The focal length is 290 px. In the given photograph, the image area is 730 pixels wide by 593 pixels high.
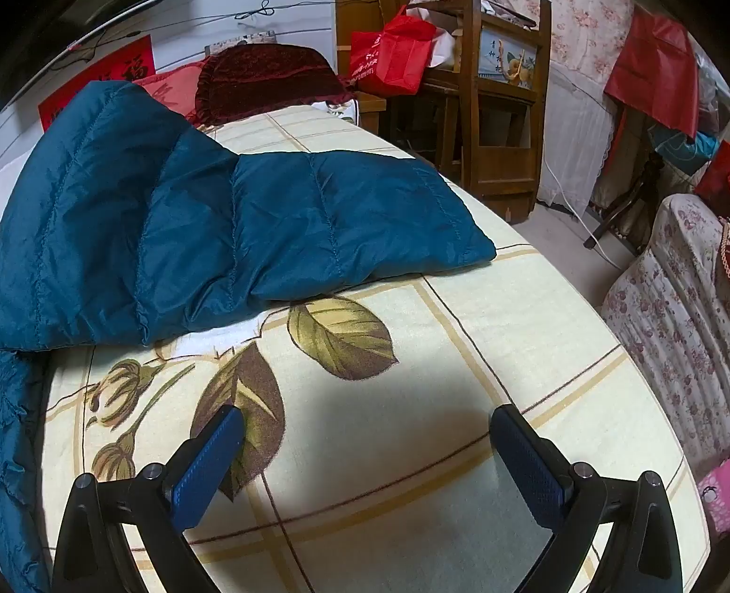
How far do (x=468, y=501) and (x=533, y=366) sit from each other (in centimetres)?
7.3

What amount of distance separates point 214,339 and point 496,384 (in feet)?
0.463

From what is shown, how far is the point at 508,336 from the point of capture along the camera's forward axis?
13.6 cm

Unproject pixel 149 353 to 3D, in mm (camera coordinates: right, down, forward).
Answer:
(-123, 29, 129)

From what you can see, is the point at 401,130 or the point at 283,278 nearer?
the point at 283,278

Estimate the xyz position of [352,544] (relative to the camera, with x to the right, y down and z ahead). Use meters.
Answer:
(-0.004, 0.087, 0.075)

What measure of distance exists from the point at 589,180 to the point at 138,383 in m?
1.471

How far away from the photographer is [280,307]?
149mm

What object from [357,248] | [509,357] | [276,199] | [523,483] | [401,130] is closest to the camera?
[523,483]

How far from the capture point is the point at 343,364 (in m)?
0.127

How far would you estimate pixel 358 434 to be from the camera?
10.5 centimetres

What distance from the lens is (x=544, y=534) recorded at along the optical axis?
0.228 feet

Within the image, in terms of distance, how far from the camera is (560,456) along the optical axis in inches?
2.46

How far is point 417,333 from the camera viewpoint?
0.138m

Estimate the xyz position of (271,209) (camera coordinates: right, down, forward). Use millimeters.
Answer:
(-57, -55, 168)

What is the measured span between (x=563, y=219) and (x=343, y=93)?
1.002 meters

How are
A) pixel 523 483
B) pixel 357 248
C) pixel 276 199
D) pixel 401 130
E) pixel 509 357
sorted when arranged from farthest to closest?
pixel 401 130 → pixel 276 199 → pixel 357 248 → pixel 509 357 → pixel 523 483

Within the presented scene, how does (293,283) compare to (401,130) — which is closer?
(293,283)

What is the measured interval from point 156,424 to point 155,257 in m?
0.088

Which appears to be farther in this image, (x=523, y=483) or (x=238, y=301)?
(x=238, y=301)

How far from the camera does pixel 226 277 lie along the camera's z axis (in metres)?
0.142

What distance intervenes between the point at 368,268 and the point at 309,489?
106 mm

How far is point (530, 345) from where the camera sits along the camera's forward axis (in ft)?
0.432
